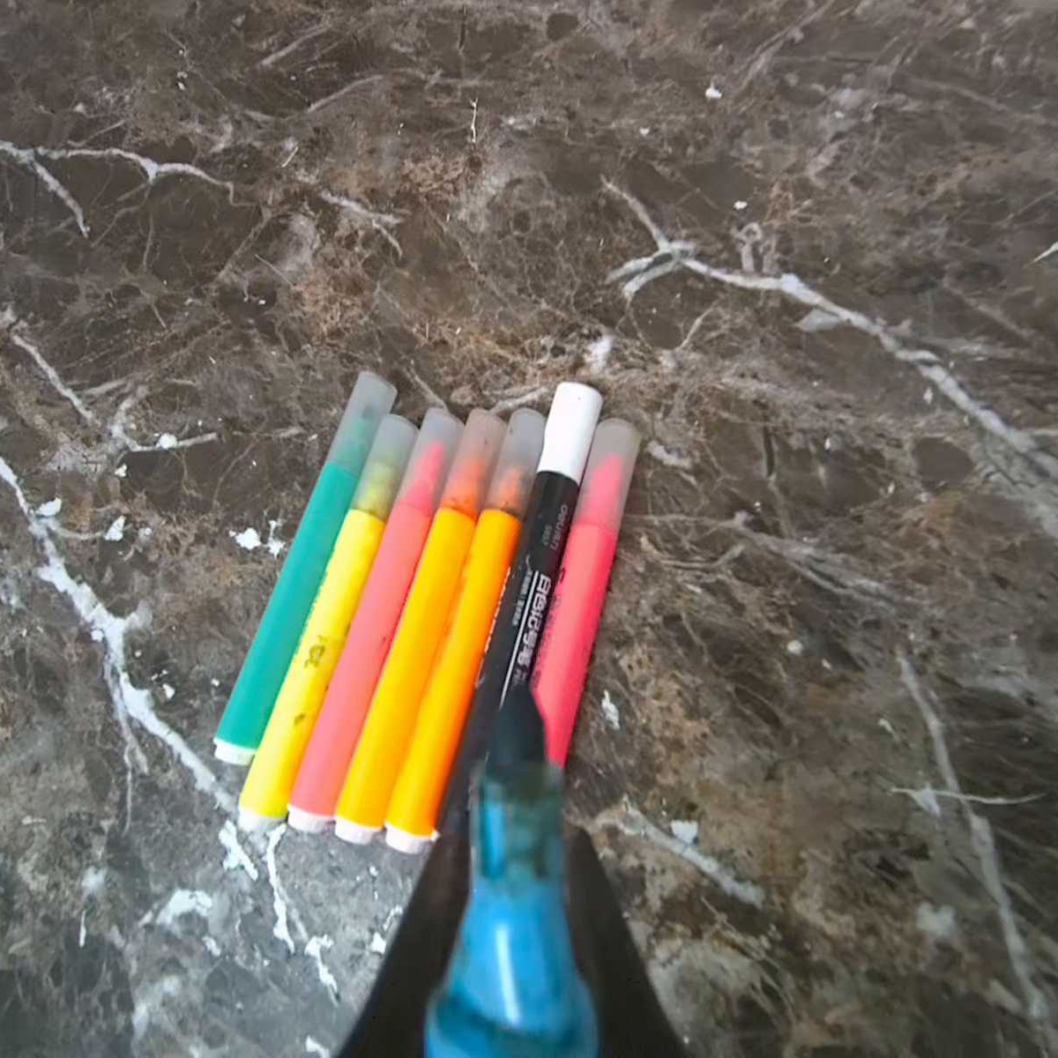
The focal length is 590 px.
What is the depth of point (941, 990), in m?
0.143
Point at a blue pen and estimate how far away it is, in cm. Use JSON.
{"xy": [506, 953], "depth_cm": 6.7}
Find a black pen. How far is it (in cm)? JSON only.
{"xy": [528, 568], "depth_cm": 18.5}
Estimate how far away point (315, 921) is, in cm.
18.0
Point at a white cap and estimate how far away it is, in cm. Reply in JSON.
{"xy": [569, 425], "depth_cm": 19.7}
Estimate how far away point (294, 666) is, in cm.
19.2
